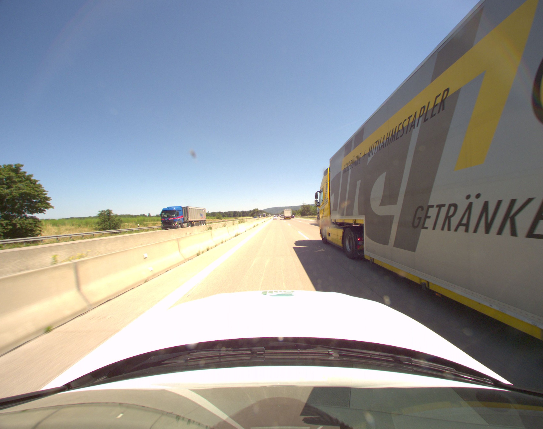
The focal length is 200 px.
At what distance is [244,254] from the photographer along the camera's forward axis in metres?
8.00

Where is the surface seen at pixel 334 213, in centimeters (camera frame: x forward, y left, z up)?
(864, -251, -2)

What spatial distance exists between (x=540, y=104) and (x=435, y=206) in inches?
61.1

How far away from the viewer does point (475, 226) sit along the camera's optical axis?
100 inches

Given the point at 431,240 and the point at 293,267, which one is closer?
the point at 431,240

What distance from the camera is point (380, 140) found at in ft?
15.9

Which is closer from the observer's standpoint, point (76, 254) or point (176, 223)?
point (76, 254)

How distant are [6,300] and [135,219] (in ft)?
185

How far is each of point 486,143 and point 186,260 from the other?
7.62m

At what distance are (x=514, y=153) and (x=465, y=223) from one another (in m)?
0.92

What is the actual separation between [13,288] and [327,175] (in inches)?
389

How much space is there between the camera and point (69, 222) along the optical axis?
113 ft

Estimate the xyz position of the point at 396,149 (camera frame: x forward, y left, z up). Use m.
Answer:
(4.17, -2.49, 1.30)

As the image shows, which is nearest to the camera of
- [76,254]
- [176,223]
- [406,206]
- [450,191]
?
[450,191]

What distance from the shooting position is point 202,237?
9.26m

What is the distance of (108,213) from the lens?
34421mm

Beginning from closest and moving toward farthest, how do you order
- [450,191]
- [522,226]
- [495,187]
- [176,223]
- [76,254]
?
[522,226], [495,187], [450,191], [76,254], [176,223]

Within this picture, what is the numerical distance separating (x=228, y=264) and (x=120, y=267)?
9.17 ft

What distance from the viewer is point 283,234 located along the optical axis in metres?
15.7

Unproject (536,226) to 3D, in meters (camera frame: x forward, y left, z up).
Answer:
(1.94, -2.50, -0.12)

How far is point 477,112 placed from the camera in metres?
2.51

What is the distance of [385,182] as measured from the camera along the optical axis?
4.60 m
